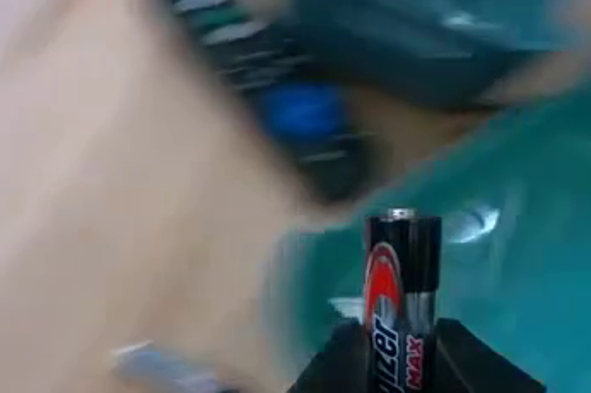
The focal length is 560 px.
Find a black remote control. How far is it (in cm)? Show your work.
Position in the image: (251, 52)
Edges: (241, 94), (297, 47)
Apparent size = √((297 - 241)² + (94 - 47)²) = 73 px
Real size ≈ 3.4 cm
Depth = focal length × real size / apparent size = 560 × 3.4 / 73 = 26.1 cm
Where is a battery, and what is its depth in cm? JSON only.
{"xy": [403, 231], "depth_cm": 9.7}
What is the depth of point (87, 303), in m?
0.232
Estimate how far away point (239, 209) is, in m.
0.255
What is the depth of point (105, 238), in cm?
24.0
